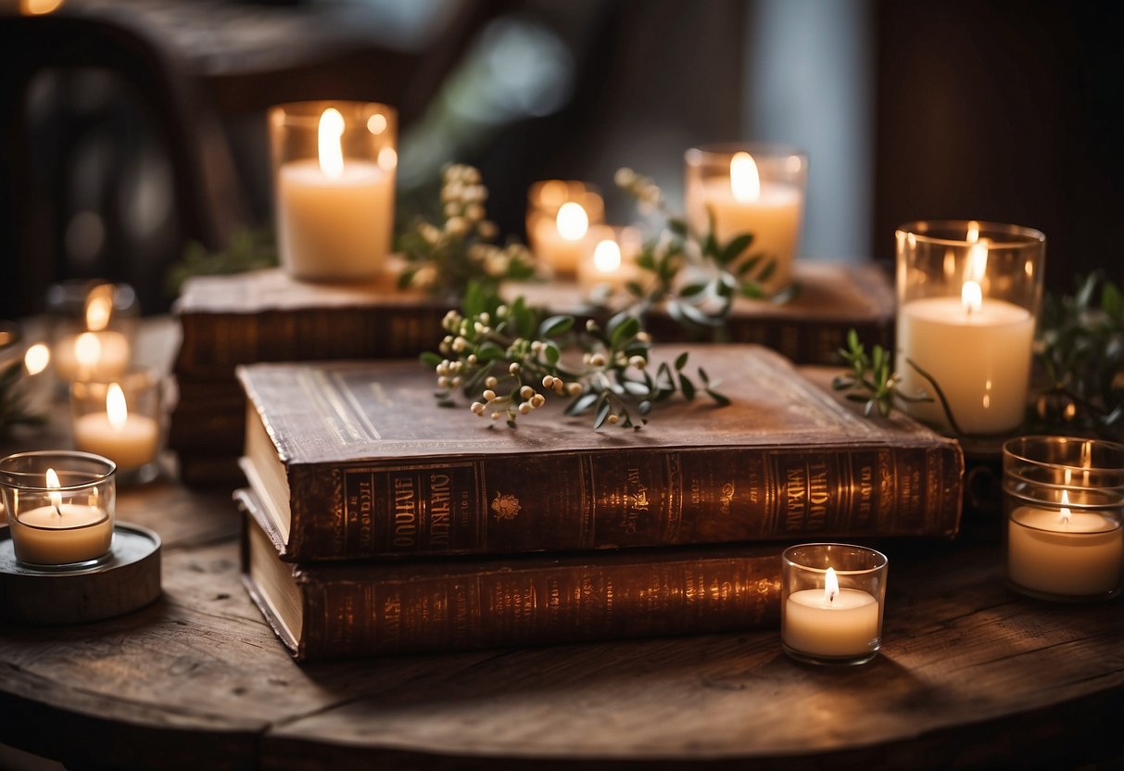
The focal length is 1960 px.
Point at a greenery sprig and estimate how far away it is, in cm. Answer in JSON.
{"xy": [542, 371], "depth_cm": 87.6}
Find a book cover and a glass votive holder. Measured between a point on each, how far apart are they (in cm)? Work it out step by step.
Book cover: at (582, 474), depth: about 80.1 cm
Glass votive holder: at (967, 322), depth: about 88.9 cm
Offset across the image: about 18.7 cm
Depth offset = 88.9 - 80.1 = 8.8 cm
Distance = sqrt(offset across the image^2 + depth offset^2) = sqrt(18.7^2 + 8.8^2) = 20.7 cm
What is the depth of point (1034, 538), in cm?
83.3
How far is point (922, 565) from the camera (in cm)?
88.7
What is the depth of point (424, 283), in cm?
103.0
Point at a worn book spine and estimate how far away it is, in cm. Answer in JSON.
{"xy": [625, 501], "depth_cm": 80.4}
